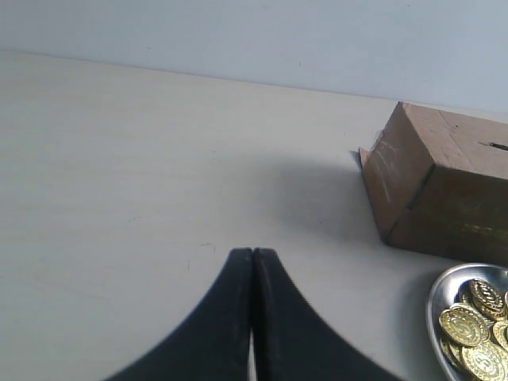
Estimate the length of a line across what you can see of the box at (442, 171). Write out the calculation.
True size ≈ 16.3 cm
Opposite edges: (426, 253), (454, 113)
Apparent size = √((454 − 426)² + (253 − 113)²) = 143 px
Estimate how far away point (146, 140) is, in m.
0.47
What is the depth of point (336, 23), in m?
0.65
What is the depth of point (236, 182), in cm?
44.0
